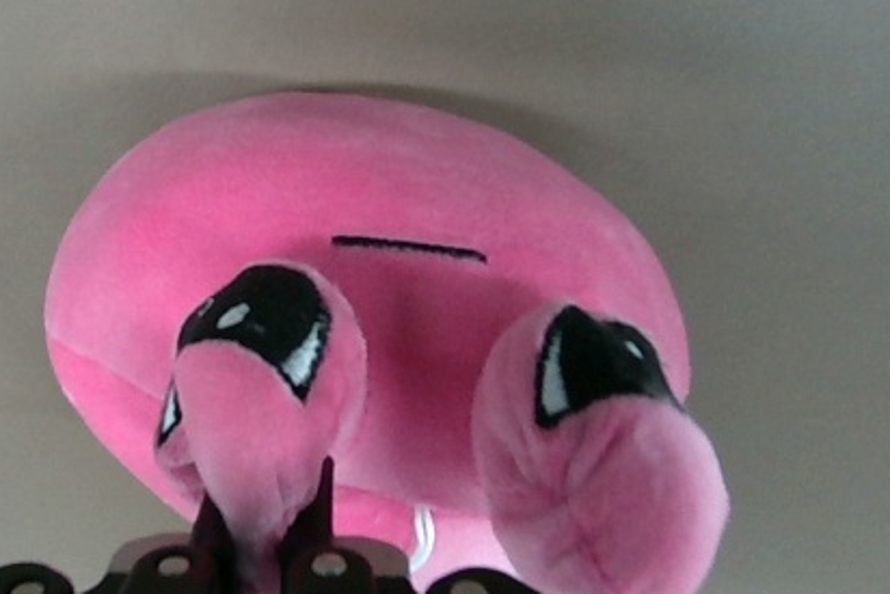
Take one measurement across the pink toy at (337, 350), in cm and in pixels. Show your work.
Actual size ≈ 19.2 cm
Edges: (47, 324), (688, 382)
Size in pixels = √((688 - 47)² + (382 - 324)²) = 644 px
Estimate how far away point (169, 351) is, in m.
0.212
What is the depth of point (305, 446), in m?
0.141
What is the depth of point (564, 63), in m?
0.297
